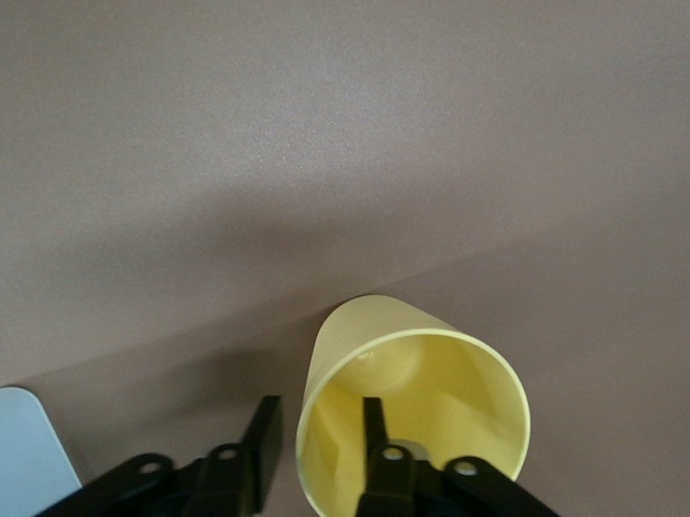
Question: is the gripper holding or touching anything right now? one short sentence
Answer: One finger appears to be over or inside the yellow cup's opening with the other outside it, but I can't tell if it's actually touching or gripping the cup.

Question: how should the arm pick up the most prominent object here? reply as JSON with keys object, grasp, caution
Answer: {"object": "yellow cup", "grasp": "pinch the wall at the rim with one finger inside and one outside", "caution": "close gently so the wall doesn't deform or slip"}

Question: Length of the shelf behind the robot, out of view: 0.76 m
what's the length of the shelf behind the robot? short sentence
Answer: The shelf behind the robot is 0.76 m long.

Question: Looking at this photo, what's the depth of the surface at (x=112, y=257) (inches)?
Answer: 7.3 inches

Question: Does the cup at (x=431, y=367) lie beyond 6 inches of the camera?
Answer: yes

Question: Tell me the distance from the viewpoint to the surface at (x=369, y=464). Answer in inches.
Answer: 4.8 inches

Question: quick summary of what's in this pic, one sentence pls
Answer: Two black gripper fingers are at a yellow cup on a plain grey-beige surface, with part of a pale blue, round-cornered object at the left edge.

